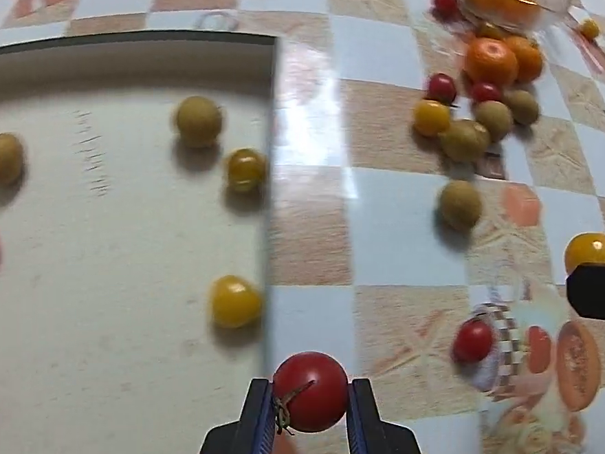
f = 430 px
If you set aside whichever of the loose red tomato seen at (472,340) and the red cherry tomato seen at (311,391) is farther from the camera, is the red cherry tomato seen at (311,391) what remains?
Answer:
yes
Which direction, right or left, would the loose red tomato seen at (472,340) need to go to end up on the other side of the red cherry tomato seen at (311,391) as seen by the camera?
Answer:
left
Which direction, left or right, is a sideways-moving arm going if it passes over the red cherry tomato seen at (311,391) before the loose red tomato seen at (472,340)?
Answer:
right
